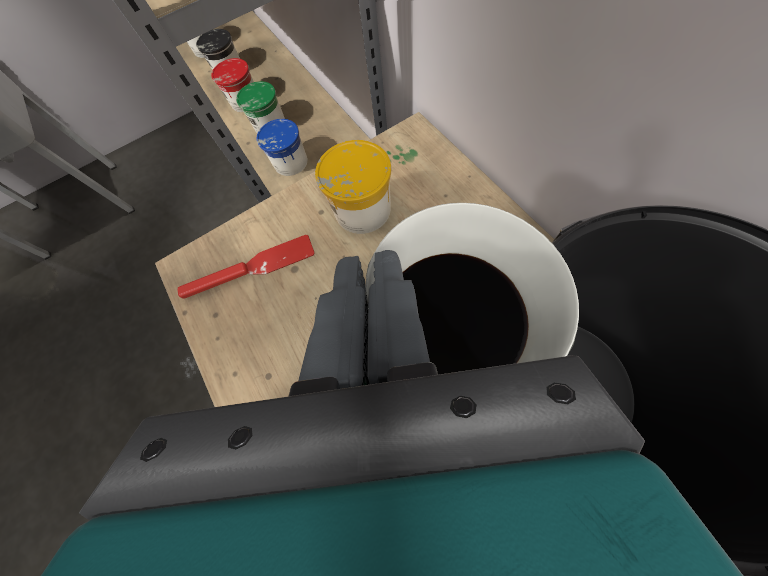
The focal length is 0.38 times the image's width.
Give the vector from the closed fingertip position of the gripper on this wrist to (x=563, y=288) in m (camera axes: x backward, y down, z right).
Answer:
(0.002, 0.004, 0.091)

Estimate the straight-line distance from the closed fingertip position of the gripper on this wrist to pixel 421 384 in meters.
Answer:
0.092

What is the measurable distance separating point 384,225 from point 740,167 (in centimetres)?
46.4

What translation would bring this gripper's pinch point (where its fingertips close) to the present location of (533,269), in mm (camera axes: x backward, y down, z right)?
(-16, -6, 85)

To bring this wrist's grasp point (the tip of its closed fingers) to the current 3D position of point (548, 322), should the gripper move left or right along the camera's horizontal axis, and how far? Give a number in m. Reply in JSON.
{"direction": "right", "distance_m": 0.088}

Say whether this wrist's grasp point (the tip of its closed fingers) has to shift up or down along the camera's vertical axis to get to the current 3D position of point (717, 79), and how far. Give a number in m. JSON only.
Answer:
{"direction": "up", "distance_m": 0.183}

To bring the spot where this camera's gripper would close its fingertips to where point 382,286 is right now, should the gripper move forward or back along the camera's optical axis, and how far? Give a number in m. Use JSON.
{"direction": "back", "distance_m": 0.034}

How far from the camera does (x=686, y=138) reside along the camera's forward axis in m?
0.330

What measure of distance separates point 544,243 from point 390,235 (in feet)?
0.247

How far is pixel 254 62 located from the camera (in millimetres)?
1269

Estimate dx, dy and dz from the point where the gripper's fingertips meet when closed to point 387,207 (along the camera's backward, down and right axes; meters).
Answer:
(-0.437, -0.145, 0.012)

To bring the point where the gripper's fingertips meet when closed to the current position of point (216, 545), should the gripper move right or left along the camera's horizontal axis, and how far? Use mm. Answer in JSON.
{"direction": "left", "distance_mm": 19}

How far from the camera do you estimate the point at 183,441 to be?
0.208ft

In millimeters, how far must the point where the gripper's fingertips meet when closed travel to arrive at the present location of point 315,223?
515

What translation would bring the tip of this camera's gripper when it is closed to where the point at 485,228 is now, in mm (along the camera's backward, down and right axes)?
(-21, -28, 61)

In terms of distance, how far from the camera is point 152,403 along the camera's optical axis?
143.3cm

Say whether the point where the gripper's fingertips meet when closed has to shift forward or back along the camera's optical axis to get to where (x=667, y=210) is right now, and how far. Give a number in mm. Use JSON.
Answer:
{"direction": "forward", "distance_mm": 145}

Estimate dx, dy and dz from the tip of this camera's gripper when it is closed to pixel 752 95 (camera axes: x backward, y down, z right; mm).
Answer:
(-120, -161, 322)

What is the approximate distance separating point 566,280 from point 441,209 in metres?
0.069

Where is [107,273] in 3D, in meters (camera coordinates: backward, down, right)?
(-1.714, -0.078, -1.486)
